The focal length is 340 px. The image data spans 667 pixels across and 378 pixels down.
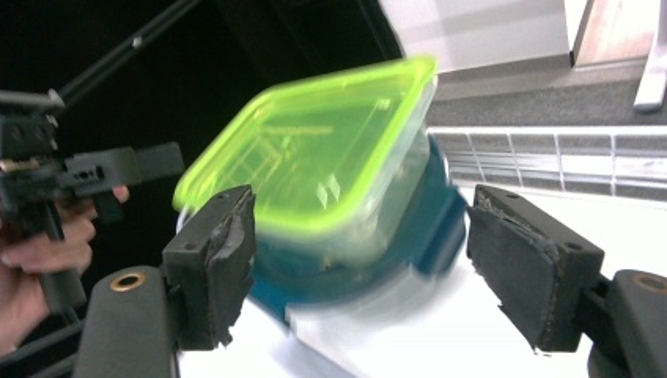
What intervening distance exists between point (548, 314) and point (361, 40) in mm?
1562

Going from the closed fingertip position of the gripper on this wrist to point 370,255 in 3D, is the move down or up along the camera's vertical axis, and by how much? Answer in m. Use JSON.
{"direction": "down", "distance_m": 0.028}

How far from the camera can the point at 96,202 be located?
0.258m

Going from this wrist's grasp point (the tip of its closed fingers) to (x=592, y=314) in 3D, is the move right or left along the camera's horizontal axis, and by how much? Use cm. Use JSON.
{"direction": "right", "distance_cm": 4.3}

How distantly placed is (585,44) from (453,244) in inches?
73.05

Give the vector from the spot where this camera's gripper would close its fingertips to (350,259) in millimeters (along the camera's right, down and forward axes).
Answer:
(0, 30, 65)

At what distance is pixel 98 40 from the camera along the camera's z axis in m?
0.989

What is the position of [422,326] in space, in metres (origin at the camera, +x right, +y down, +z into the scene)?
(0.104, 0.161, 0.397)

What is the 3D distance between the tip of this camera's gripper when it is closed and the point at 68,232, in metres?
0.258

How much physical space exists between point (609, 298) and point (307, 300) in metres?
0.138

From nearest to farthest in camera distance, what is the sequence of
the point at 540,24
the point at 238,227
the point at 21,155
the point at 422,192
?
1. the point at 238,227
2. the point at 422,192
3. the point at 21,155
4. the point at 540,24

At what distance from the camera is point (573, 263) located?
0.221 feet

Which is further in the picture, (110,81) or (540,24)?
(540,24)

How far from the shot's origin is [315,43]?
1538 millimetres

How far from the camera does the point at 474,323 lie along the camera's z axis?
1.214 ft

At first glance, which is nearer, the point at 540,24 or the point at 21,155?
the point at 21,155

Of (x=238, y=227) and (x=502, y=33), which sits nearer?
(x=238, y=227)

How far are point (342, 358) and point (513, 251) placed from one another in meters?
0.389

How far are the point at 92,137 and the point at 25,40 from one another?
0.916 feet

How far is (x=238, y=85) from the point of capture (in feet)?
4.364

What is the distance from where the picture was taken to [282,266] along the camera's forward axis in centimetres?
20.2

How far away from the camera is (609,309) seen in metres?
0.064

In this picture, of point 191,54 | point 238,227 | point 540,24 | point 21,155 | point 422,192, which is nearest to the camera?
point 238,227

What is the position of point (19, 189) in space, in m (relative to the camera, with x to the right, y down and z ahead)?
(-0.212, 0.001, 0.230)

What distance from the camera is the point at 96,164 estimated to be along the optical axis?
251 mm

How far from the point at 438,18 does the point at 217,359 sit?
68.55 inches

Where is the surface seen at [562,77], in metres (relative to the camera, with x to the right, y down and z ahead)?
(1.015, -0.489, 1.500)
